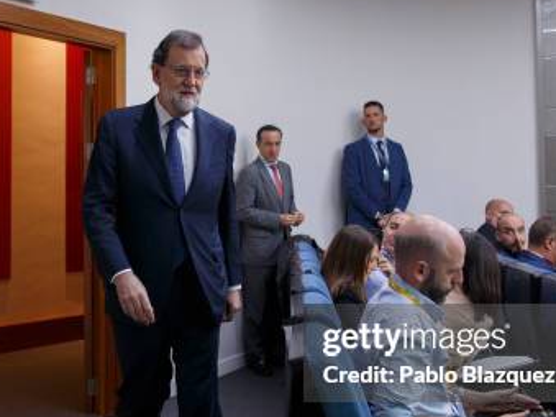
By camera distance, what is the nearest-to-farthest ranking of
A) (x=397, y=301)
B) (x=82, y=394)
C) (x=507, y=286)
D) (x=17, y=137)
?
(x=397, y=301)
(x=507, y=286)
(x=82, y=394)
(x=17, y=137)

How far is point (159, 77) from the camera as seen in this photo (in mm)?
2300

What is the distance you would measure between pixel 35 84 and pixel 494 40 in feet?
11.4

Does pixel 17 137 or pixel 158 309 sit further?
pixel 17 137

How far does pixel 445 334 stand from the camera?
110 inches

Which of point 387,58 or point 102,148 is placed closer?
point 102,148

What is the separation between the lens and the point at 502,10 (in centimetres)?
619

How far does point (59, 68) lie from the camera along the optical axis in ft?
19.3

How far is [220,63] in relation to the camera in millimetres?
4758

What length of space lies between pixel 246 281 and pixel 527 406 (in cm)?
290

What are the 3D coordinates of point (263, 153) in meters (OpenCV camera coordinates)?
(-0.10, -0.34, 5.00)

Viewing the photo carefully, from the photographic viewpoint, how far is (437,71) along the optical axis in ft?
20.4

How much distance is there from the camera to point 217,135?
7.83 feet

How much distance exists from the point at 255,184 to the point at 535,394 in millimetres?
2476

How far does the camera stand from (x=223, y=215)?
241 centimetres

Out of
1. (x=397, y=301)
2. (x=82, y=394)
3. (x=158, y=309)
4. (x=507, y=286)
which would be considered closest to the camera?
(x=397, y=301)

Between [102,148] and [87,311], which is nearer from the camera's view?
[102,148]

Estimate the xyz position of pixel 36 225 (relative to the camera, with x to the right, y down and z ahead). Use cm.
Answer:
(-181, 13, 580)

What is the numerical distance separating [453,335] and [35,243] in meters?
3.83

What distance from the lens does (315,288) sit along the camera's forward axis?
2.21m

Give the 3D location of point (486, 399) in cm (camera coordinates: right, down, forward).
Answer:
(58, 54, 225)

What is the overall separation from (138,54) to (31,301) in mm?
2514

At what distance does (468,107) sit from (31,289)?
11.8 feet
